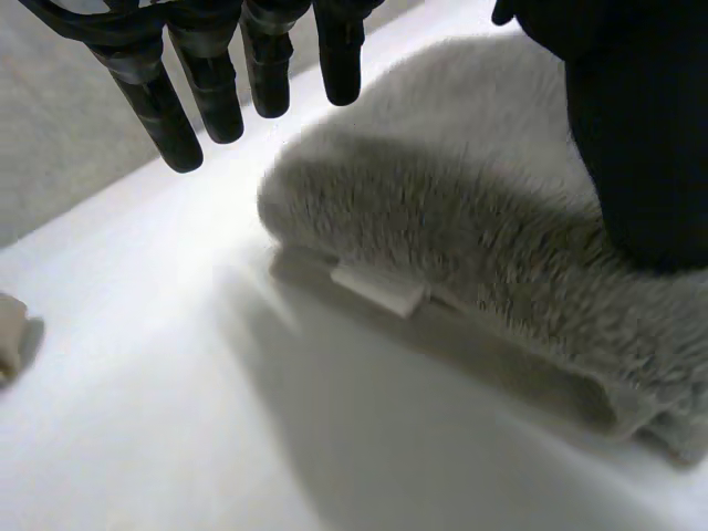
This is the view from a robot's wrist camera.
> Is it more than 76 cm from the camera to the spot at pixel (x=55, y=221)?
No
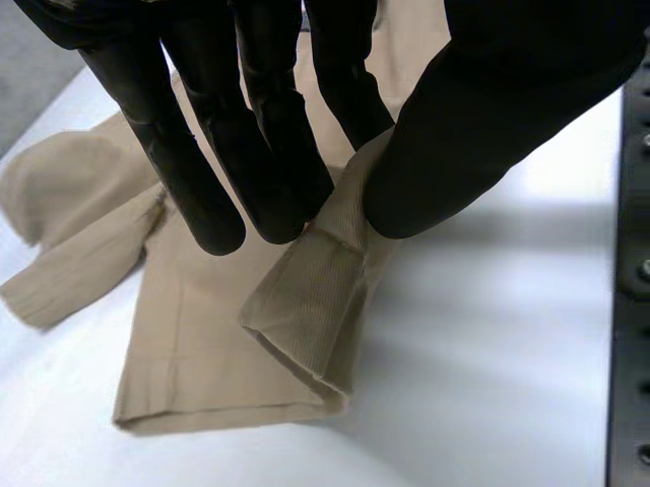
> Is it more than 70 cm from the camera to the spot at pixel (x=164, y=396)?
No
